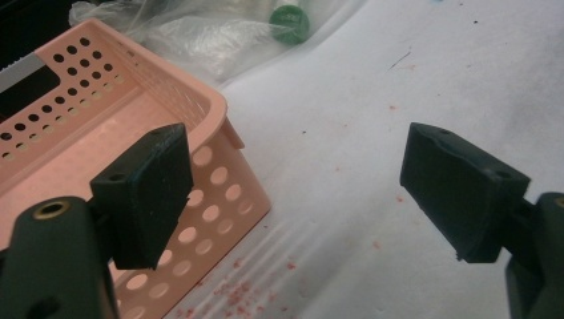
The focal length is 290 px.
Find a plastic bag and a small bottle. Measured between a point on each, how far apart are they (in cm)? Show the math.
Plastic bag: pixel (216, 36), depth ≈ 27.9 cm
Small bottle: pixel (289, 16), depth ≈ 27.0 cm
Offset across the image ≈ 7.2 cm
Depth offset = 27.9 - 27.0 = 0.9 cm
Straight-line distance = √(offset across the image² + depth offset²) = √(7.2² + 0.9²) = 7.3 cm
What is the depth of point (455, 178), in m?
0.080
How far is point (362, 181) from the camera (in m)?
0.171
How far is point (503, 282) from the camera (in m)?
0.120
